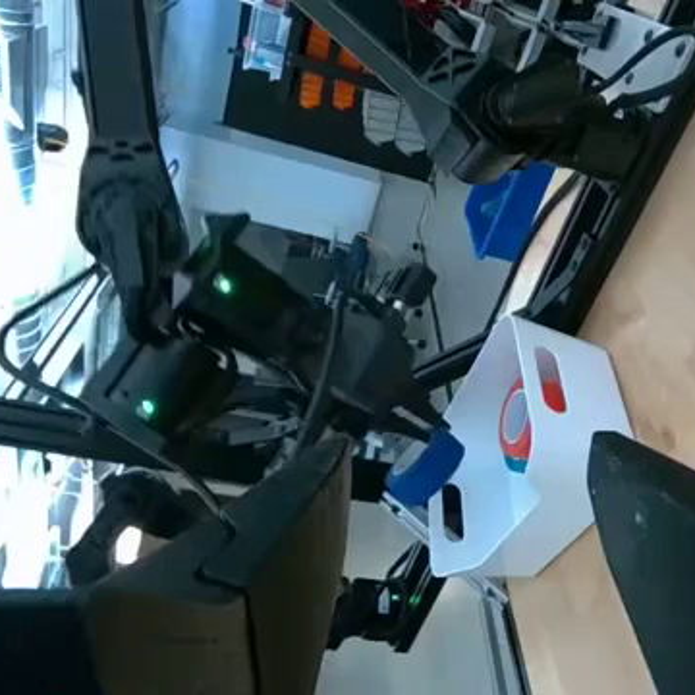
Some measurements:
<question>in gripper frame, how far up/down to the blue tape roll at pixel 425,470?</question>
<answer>down: 8.4 in</answer>
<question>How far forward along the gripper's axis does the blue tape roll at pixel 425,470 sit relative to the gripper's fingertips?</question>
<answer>approx. 13.7 in</answer>
